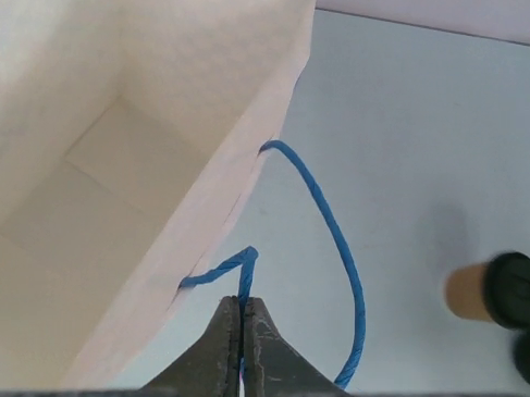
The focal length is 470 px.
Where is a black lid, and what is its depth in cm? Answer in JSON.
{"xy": [513, 280], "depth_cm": 51.8}
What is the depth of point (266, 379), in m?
0.083
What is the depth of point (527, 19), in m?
0.654
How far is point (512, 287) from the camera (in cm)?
51.7
